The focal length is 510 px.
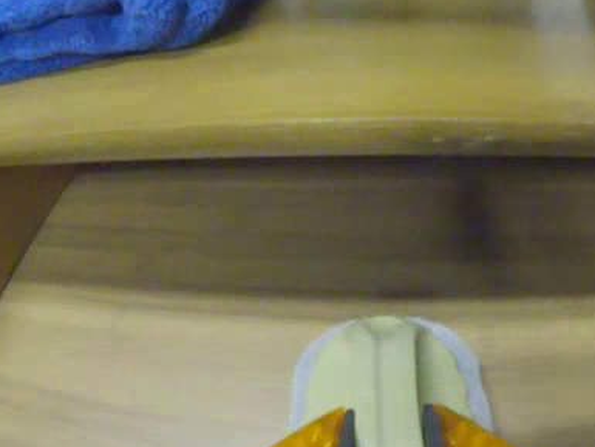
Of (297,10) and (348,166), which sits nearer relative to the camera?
(297,10)

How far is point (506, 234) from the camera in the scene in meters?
0.245

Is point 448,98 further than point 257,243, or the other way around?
point 257,243

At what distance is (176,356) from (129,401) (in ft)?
0.110

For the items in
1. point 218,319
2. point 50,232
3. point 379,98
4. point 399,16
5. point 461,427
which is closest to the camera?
point 461,427

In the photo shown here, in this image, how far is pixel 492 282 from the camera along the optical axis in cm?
22.5

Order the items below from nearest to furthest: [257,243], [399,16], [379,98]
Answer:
[379,98], [399,16], [257,243]

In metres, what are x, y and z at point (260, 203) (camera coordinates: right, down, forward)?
(-0.022, -0.013, 0.291)

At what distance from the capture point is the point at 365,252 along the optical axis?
252mm

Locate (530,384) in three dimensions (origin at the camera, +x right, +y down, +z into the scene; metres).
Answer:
(0.093, 0.077, 0.181)

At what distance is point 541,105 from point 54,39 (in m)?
0.189

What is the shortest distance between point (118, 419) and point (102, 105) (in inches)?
5.82

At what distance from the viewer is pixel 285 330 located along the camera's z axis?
22.5 centimetres

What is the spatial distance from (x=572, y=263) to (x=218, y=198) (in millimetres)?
202

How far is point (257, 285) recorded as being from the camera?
24.6 centimetres

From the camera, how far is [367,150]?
13.9 cm

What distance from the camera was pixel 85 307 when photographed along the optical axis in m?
0.252

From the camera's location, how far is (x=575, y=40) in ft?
0.550

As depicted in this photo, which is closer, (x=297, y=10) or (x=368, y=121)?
(x=368, y=121)

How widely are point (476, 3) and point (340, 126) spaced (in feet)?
0.439

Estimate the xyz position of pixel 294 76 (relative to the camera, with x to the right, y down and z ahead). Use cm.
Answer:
(-0.2, -5.5, 16.0)

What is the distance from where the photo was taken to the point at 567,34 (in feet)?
0.569

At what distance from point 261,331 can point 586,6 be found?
0.243m
